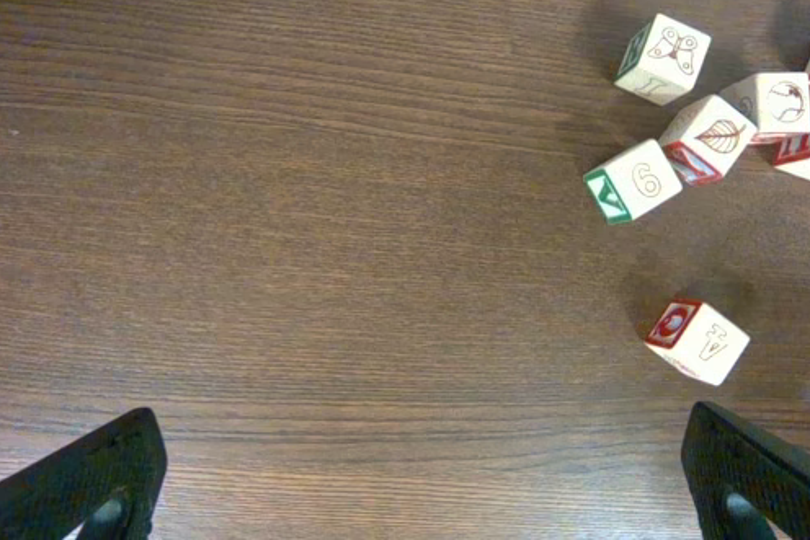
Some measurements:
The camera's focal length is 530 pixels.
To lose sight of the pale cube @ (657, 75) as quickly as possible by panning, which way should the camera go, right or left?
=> left
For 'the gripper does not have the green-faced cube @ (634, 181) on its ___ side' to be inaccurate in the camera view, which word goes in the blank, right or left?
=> right
